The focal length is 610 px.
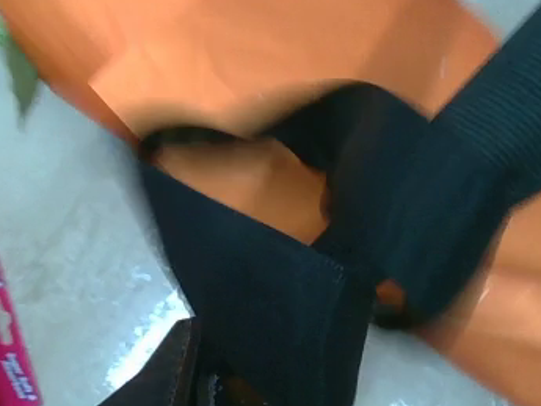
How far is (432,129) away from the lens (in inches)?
3.99

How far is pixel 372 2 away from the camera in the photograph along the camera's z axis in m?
0.174

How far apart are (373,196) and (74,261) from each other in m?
0.238

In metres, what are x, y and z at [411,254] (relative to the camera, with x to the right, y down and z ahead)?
(0.023, 0.008, 0.100)

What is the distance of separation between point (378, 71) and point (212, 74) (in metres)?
0.044

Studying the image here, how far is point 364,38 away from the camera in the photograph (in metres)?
0.167

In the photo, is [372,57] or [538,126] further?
[372,57]

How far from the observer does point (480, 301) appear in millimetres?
184

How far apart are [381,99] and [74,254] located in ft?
0.772

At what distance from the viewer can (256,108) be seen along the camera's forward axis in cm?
15.1

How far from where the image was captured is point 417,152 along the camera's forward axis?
102mm

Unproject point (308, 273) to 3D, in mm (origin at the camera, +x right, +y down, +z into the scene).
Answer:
(6, 12, 101)

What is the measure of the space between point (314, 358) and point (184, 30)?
0.097 metres

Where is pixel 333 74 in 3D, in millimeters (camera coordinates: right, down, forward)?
(16, -32, 158)

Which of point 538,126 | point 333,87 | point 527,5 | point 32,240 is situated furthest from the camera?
point 32,240

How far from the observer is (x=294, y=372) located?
4.04 inches

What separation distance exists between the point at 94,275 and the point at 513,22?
235 millimetres

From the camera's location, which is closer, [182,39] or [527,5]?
[182,39]

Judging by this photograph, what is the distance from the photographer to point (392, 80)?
164 millimetres

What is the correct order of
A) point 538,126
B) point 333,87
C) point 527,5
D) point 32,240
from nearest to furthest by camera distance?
point 538,126 → point 333,87 → point 527,5 → point 32,240

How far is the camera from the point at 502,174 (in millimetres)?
97

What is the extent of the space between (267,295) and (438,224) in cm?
3.1
